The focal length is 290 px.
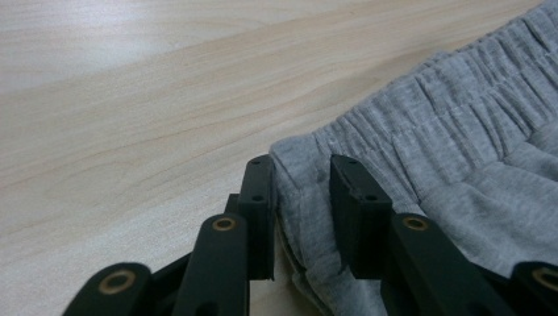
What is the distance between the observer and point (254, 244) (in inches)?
3.02

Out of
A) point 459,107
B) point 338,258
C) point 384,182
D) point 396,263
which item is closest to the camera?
point 396,263

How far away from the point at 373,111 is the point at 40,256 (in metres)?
0.149

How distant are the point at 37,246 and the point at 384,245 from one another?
0.121 metres

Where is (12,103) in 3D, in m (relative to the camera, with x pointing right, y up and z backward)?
(-0.114, 0.024, -0.121)

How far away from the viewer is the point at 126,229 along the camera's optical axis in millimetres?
111

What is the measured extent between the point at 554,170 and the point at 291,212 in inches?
5.41

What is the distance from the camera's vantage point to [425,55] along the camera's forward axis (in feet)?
0.569

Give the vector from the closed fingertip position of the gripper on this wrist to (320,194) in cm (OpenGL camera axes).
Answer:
(0.6, -0.6, 0.6)

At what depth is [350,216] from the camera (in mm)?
80

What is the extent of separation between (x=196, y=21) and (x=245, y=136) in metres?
0.072

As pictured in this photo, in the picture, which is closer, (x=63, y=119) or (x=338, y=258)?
(x=338, y=258)

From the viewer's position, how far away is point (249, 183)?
0.086 m

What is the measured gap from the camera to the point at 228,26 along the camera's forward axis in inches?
6.14

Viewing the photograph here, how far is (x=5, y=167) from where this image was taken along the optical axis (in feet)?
0.368

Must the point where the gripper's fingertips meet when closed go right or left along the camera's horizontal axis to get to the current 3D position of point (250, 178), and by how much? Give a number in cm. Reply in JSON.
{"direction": "left", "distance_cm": 1.8}

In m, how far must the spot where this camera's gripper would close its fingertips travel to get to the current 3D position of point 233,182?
0.032

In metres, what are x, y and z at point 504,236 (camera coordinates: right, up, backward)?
(0.091, -0.032, -0.115)

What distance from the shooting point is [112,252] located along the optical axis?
108mm

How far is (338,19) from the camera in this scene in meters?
0.172

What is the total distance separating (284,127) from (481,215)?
0.305 ft

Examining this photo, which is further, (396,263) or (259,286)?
(259,286)

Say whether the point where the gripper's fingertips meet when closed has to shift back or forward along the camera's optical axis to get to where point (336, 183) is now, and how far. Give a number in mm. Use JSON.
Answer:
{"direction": "back", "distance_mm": 19}

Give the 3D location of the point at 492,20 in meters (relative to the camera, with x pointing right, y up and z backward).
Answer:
(0.148, 0.096, -0.197)

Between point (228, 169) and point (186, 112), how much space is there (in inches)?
1.34

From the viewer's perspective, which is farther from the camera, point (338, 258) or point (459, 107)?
point (459, 107)

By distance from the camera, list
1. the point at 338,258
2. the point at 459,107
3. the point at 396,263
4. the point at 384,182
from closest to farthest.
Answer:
the point at 396,263
the point at 338,258
the point at 384,182
the point at 459,107
